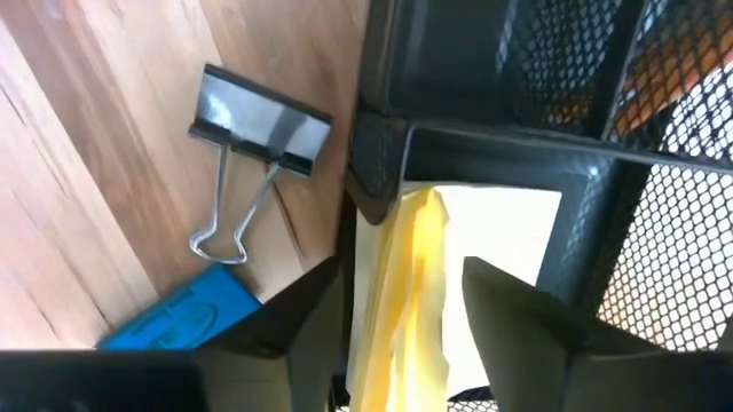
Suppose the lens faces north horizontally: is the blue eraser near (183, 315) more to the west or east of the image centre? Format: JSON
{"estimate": "west"}

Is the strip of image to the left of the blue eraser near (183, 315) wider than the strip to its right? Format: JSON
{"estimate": "no"}

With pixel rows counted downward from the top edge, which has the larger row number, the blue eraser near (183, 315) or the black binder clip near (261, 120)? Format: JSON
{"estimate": "the blue eraser"}

